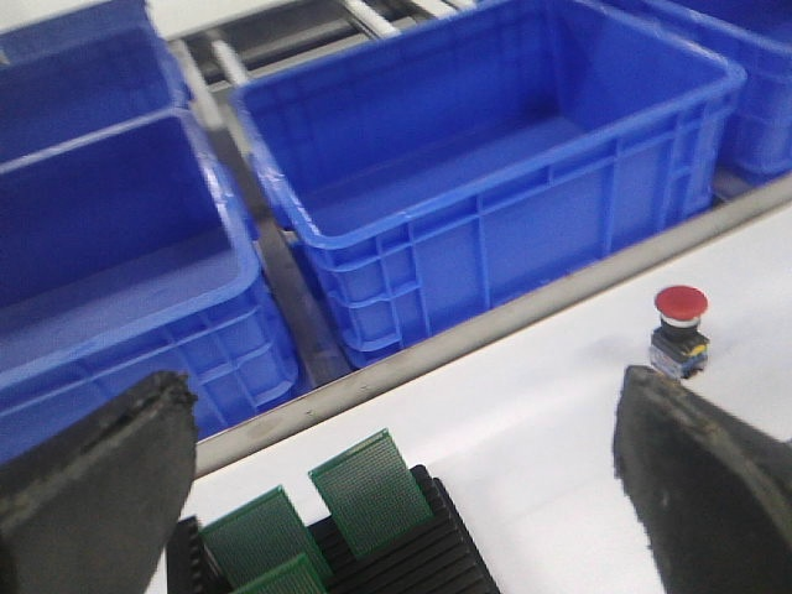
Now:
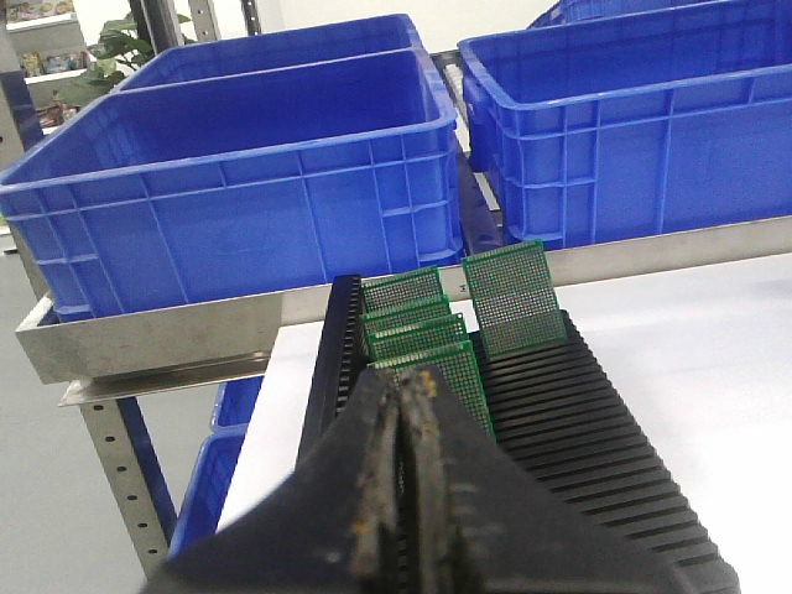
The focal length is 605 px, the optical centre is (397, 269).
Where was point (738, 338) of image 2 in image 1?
[580, 436]
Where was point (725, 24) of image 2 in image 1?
[503, 25]
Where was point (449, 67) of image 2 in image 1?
[217, 45]
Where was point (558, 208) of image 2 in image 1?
[388, 314]
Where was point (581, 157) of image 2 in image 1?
[400, 263]
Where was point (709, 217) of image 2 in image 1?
[528, 278]
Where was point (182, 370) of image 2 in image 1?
out of view
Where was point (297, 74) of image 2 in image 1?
[37, 168]
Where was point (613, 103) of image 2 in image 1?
[422, 220]
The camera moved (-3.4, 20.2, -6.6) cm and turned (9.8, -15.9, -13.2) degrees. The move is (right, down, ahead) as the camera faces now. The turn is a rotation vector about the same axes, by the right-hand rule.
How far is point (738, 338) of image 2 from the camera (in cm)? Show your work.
Match in image 1: (580, 436)
Lens distortion: small
Corrected for the turn = (580, 436) rotated by (-9.8, 15.9, 13.2) degrees = (739, 654)
Parallax in y = 654 - 338 = 316 px
Pixels from centre = 654 - 269 = 385 px
Depth = (focal length * move down - pixels from centre * move ahead) / parallax = (605 * 20.2 - 385 * (-6.6)) / 316 = (12221 - (-2541)) / 316 = 14762 / 316 = 46.7 cm
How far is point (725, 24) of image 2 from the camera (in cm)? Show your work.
Match in image 1: (503, 25)
Lens distortion: small
Corrected for the turn = (503, 25) rotated by (-9.8, 15.9, 13.2) degrees = (724, 171)
Parallax in y = 171 - 24 = 147 px
Pixels from centre = 171 - 269 = -98 px
Depth = (focal length * move down - pixels from centre * move ahead) / parallax = (605 * 20.2 - (-98) * (-6.6)) / 147 = (12221 - 646.8) / 147 = 11574.2 / 147 = 78.7 cm
